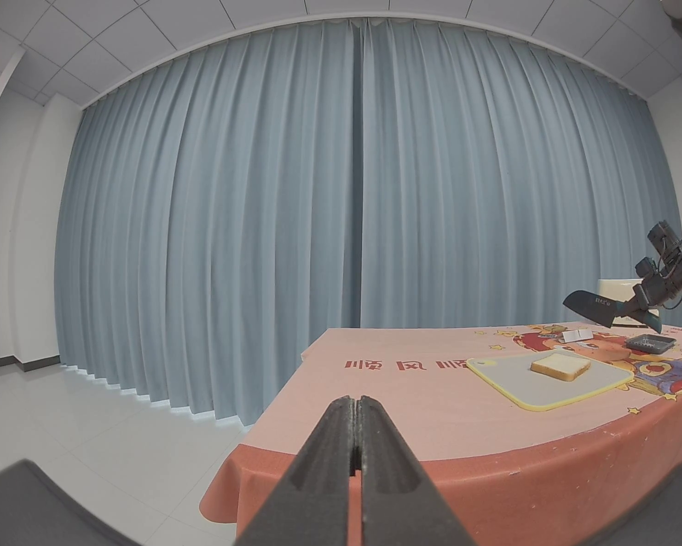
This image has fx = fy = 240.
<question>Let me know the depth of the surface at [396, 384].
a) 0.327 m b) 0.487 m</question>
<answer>a</answer>
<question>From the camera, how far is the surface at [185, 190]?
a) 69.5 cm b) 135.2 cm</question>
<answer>b</answer>
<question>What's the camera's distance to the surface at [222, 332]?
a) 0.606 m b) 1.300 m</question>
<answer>b</answer>
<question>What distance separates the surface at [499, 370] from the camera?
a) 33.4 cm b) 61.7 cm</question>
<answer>a</answer>
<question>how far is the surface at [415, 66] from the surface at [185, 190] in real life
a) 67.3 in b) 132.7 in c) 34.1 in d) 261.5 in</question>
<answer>a</answer>
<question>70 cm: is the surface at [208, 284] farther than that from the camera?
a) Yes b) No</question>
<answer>a</answer>
